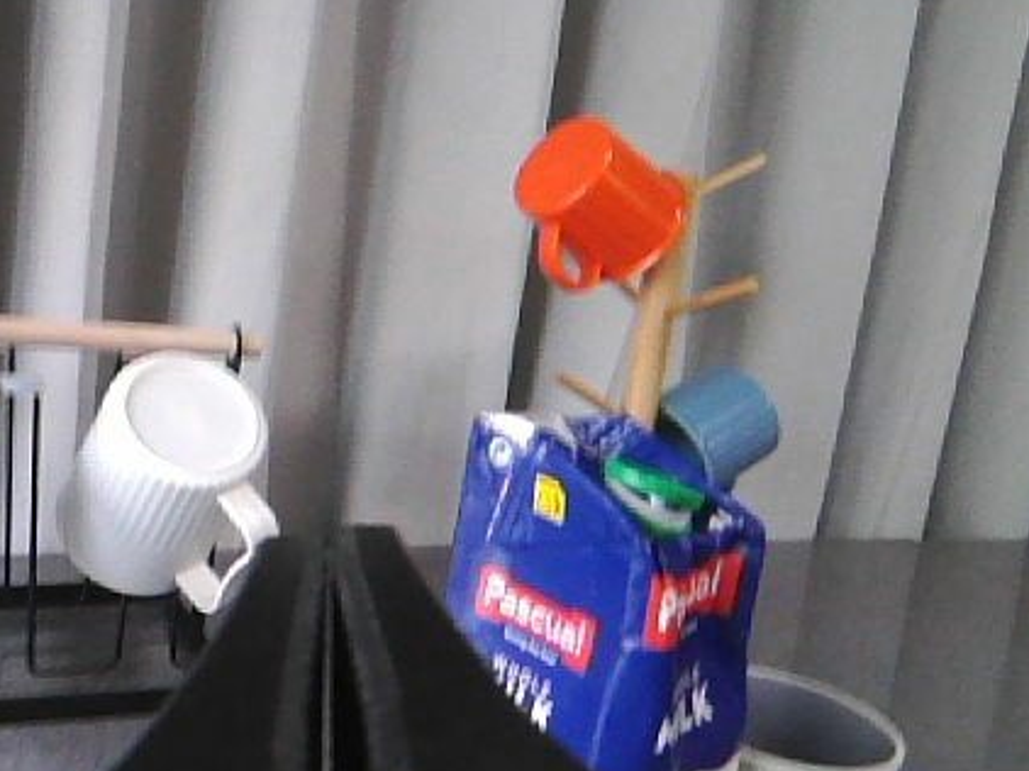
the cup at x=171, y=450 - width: 4 inches
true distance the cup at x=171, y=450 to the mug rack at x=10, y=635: 7 inches
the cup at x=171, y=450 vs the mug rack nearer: The cup
